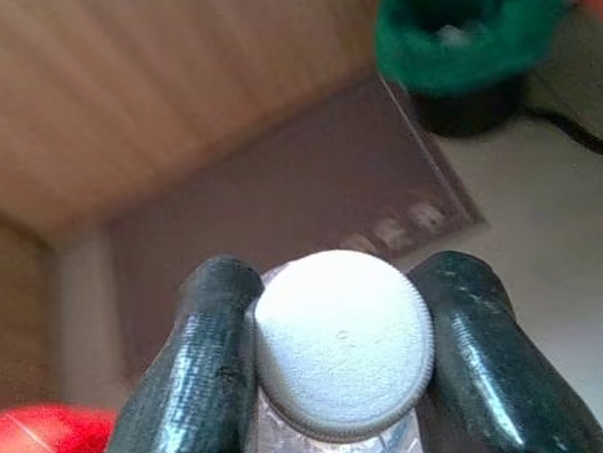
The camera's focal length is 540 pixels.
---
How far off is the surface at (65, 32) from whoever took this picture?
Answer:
37.0 inches.
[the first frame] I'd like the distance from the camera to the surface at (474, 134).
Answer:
Looks like 40.3 inches.
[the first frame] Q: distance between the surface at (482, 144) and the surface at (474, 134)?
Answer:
Roughly 1.0 inches.
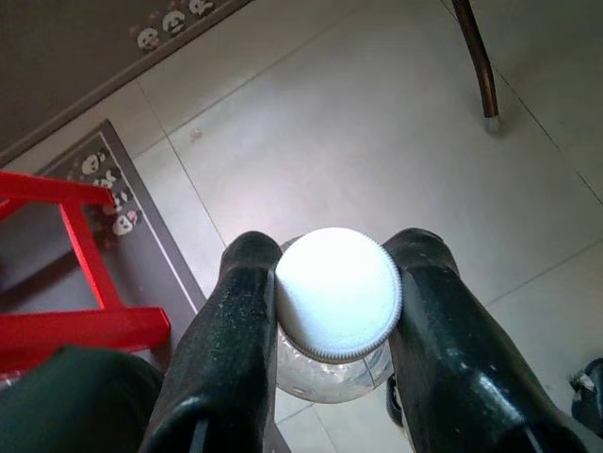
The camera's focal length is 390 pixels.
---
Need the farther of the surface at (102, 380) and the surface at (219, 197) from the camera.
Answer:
It would be the surface at (219, 197).
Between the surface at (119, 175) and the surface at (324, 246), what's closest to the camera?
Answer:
The nearer one is the surface at (324, 246).
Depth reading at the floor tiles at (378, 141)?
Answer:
The floor tiles at (378, 141) sits about 27.2 inches away.
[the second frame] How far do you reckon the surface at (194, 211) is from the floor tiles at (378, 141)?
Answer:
It's about 14.7 inches.
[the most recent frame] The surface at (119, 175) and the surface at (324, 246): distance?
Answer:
They're about 32.1 inches apart.
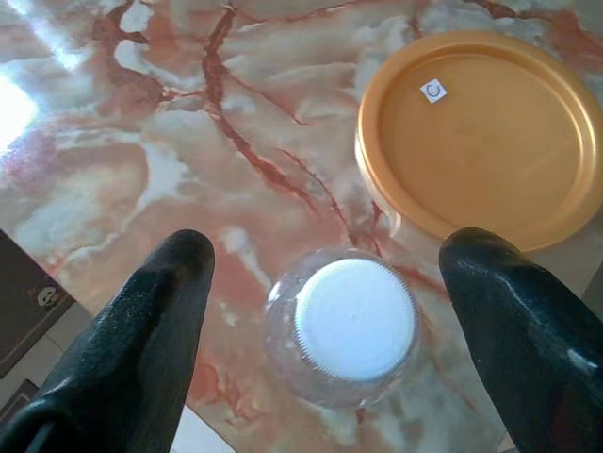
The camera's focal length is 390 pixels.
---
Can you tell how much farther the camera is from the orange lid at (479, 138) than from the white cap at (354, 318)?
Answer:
Approximately 4.0 inches.
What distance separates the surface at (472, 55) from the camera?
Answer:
About 8.5 inches.
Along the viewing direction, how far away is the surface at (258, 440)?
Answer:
Looks like 8.0 inches.
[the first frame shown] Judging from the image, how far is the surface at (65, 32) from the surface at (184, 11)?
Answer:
roughly 8.2 inches
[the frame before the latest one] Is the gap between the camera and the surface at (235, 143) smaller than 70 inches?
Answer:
yes
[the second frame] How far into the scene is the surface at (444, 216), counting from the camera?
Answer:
It's 25.6 inches away.
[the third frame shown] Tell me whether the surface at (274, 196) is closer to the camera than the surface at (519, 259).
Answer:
no
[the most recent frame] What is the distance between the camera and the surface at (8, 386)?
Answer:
Approximately 35.4 inches.
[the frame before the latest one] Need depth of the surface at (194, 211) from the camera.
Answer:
It's 29.3 inches away.
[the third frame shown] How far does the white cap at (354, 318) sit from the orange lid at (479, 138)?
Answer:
Estimated: 5.9 inches.
